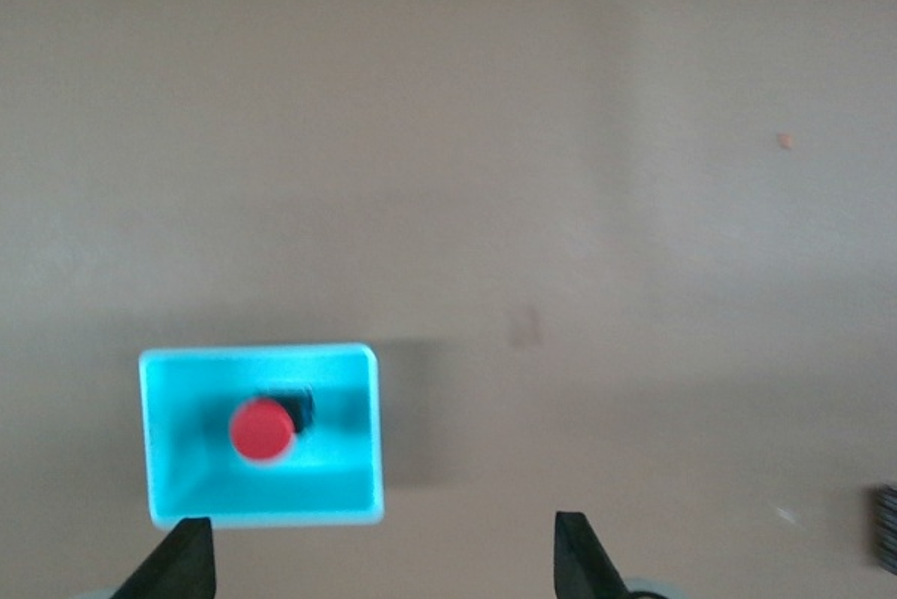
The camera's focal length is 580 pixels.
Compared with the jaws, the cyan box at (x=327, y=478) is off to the left.
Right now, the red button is 7.9 in from the gripper tips.
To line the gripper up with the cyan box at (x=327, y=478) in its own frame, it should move 2.3 in left and 3.1 in down.
